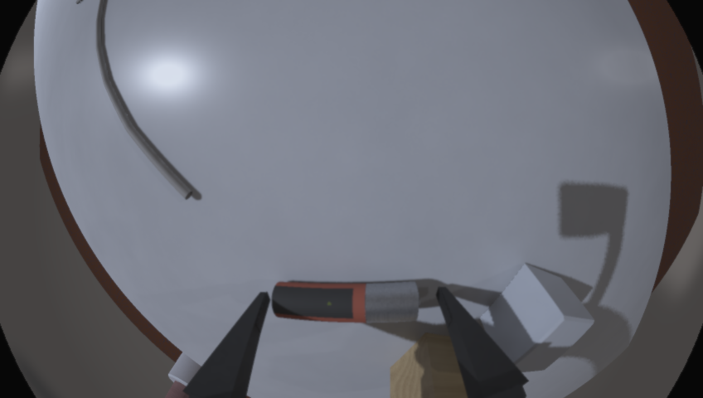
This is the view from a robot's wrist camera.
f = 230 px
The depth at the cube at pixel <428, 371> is 92 millimetres.
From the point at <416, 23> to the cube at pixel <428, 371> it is 155 millimetres.
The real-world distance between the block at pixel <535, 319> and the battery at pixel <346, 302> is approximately 86 millimetres.
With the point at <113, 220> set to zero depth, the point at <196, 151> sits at -28 millimetres.
